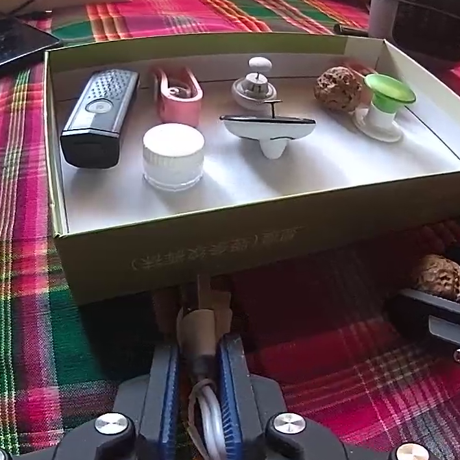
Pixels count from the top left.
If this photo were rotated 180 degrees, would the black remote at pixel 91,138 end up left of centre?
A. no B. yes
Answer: A
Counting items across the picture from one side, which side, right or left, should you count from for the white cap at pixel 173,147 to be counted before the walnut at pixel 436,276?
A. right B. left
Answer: B
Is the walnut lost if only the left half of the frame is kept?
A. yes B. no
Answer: A
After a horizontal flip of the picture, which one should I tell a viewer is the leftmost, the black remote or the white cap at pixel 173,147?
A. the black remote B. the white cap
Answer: B
